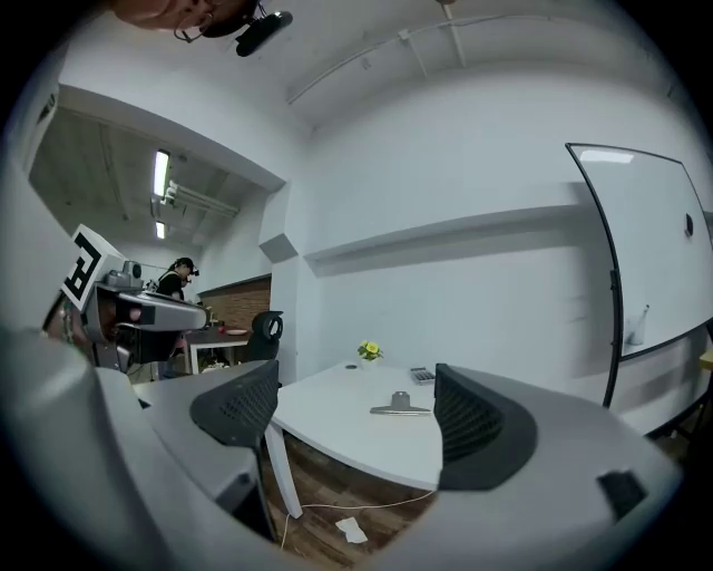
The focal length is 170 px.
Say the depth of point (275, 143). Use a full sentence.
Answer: From the look of it, point (275, 143) is 1180 mm from the camera.
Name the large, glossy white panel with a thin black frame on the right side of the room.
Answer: A whiteboard
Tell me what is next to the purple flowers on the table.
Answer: The flowers on the table are yellow, not purple.
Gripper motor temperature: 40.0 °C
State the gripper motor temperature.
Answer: The gripper motor temperature is 40.0 °C.
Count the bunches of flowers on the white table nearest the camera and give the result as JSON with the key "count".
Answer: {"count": 1}
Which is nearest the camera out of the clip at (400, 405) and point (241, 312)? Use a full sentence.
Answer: Measured from the camera, the closer of the clip at (400, 405) and point (241, 312) is the clip at (400, 405).
